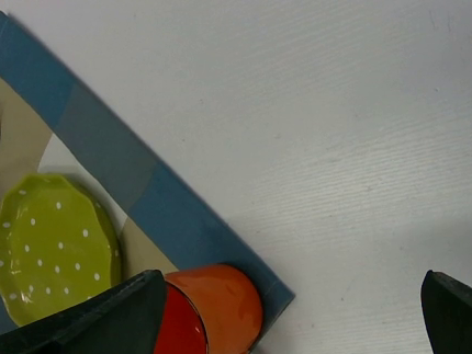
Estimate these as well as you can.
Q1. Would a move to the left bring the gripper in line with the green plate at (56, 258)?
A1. yes

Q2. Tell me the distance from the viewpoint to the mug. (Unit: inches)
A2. about 12.1 in

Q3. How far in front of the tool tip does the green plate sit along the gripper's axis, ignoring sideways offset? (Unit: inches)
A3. about 7.6 in

